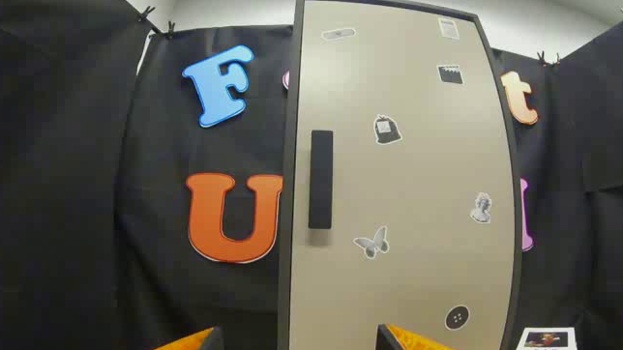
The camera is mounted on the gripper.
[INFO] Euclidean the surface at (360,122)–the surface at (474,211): 9.5in.
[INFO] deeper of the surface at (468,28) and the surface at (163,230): The surface at (163,230).
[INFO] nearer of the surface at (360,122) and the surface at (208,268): The surface at (360,122).
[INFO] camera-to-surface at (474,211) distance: 17.2in.
